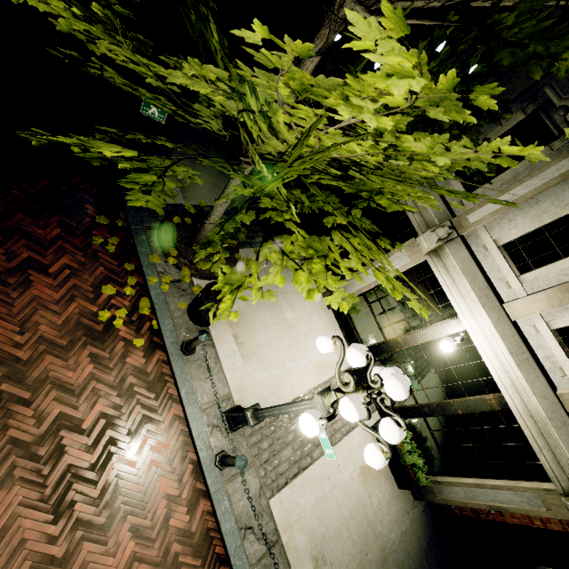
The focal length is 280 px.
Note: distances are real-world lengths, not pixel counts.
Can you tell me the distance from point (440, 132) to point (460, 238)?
2.03 m

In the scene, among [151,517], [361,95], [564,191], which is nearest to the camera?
[361,95]

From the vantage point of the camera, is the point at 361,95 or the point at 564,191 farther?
the point at 564,191

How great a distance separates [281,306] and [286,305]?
176mm

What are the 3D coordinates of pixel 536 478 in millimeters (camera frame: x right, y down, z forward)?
(4589, 3537, 5180)

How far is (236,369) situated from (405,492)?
5206mm

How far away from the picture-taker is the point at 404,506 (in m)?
6.62

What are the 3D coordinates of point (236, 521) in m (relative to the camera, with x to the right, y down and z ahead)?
(-0.78, 3.81, 4.57)

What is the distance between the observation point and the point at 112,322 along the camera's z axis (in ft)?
16.1

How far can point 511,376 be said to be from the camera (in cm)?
500

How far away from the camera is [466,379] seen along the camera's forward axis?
19.0 ft

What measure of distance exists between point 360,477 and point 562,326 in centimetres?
485

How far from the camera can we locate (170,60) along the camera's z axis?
6.14 ft

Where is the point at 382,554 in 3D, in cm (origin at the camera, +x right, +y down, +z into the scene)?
(200, 549, 579)

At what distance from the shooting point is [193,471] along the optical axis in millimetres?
4656

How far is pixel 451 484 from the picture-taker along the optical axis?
243 inches

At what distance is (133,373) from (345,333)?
17.3ft

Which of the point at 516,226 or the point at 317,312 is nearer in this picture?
the point at 516,226

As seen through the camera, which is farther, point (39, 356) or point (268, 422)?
point (268, 422)

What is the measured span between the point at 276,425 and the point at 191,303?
116 inches

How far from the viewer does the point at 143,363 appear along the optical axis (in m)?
4.91

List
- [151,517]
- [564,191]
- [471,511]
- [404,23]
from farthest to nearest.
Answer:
[471,511], [564,191], [151,517], [404,23]

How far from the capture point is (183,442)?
15.6ft
